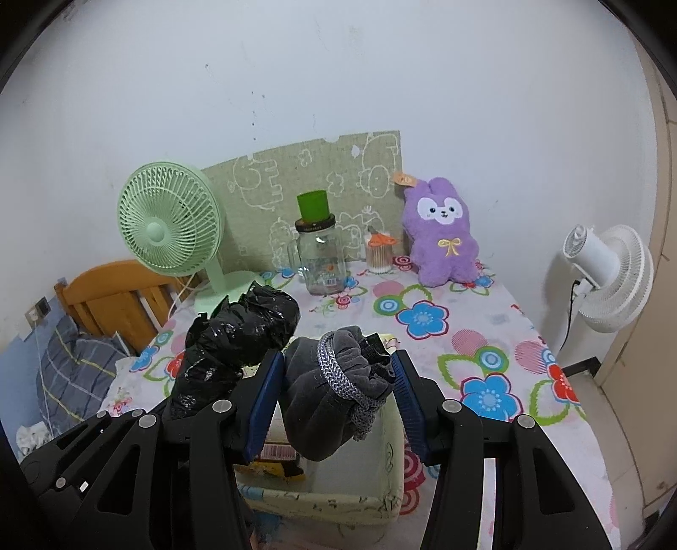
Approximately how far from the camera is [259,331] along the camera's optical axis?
118 millimetres

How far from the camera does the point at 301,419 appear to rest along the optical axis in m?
0.098

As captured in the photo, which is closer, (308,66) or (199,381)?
(199,381)

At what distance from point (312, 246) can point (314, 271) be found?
0.048 metres

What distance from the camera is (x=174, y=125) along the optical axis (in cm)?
43.9

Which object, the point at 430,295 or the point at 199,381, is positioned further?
the point at 430,295

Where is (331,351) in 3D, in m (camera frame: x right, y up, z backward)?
(-0.002, -0.025, -0.103)

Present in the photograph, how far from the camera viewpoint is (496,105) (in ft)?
1.249

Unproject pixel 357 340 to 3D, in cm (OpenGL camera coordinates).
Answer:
(0.9, -2.2, -11.2)

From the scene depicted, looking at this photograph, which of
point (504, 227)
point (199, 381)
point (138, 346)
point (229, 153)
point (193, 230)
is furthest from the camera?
point (138, 346)

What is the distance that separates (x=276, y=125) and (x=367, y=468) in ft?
1.933

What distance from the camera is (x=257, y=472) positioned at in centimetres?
18.8

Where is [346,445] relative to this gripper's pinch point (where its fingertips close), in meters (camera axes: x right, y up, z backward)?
(0.009, -0.119, -0.099)

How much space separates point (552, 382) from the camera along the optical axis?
22.7cm

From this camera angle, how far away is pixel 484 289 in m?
0.419

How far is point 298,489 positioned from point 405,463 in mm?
105

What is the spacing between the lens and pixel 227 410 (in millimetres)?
71

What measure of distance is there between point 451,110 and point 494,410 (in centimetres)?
54.1

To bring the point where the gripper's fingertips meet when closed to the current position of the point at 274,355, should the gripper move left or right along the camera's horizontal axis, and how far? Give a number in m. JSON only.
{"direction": "left", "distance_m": 0.027}

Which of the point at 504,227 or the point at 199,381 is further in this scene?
the point at 504,227

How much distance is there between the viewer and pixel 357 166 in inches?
19.51

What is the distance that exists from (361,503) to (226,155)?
62.2 centimetres

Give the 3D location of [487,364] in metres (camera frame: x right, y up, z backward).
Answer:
(0.193, -0.095, -0.284)

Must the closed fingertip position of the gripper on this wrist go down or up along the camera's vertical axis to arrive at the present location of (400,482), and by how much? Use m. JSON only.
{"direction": "down", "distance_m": 0.076}

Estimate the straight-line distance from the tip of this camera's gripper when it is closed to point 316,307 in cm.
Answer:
33.6

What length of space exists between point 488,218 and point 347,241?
0.343 metres

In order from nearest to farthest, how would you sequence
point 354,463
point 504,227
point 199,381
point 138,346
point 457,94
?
point 199,381
point 354,463
point 457,94
point 504,227
point 138,346
